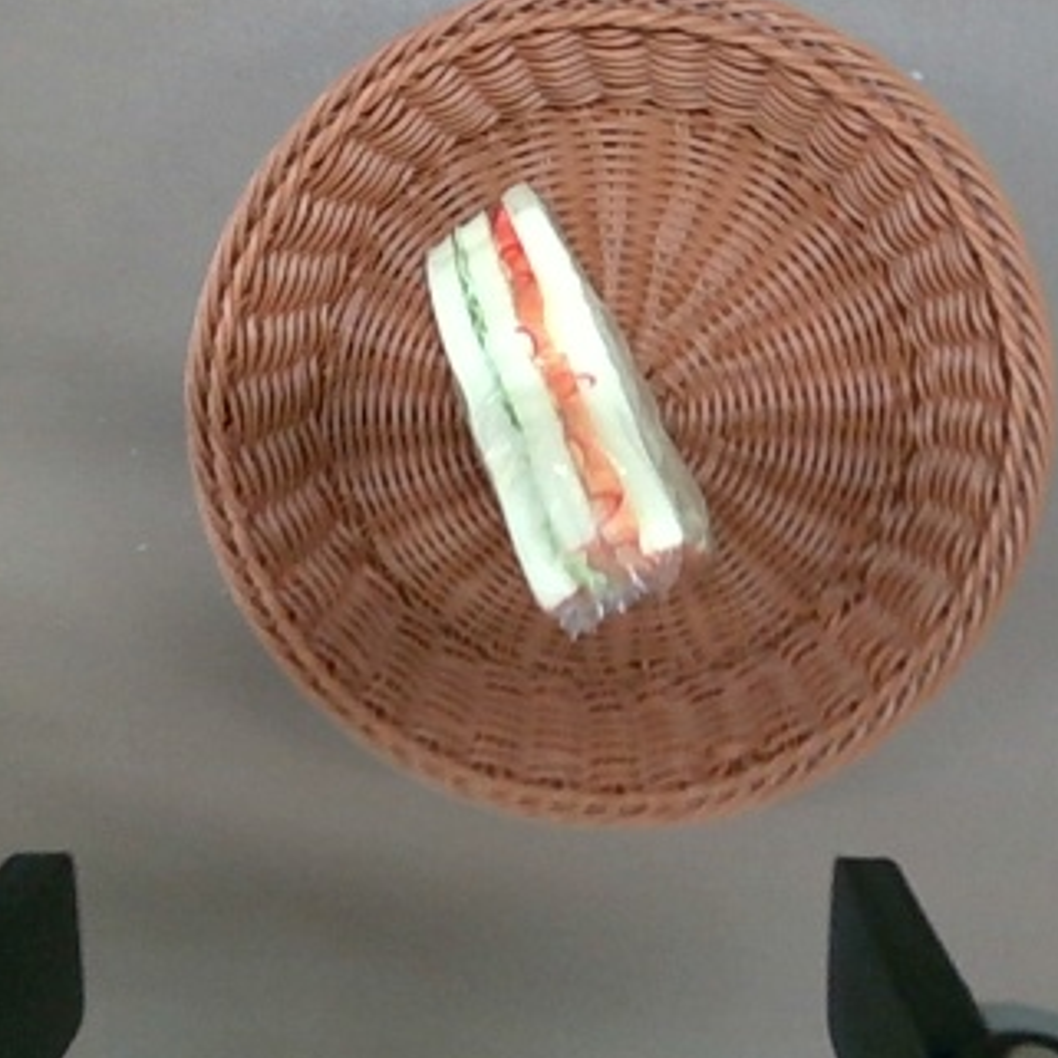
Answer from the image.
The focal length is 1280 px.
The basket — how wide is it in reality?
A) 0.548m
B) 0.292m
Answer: B) 0.292m
